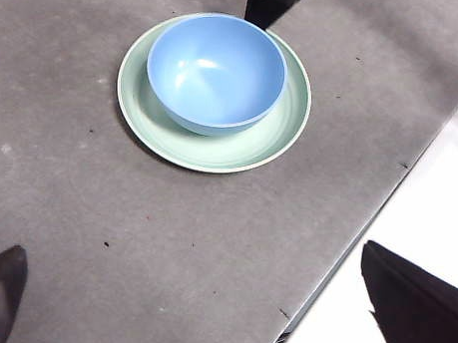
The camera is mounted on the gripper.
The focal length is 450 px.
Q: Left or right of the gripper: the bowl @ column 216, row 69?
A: right
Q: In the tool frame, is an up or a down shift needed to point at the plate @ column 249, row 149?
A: down
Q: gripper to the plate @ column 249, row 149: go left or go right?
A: right
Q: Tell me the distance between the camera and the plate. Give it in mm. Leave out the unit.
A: 459
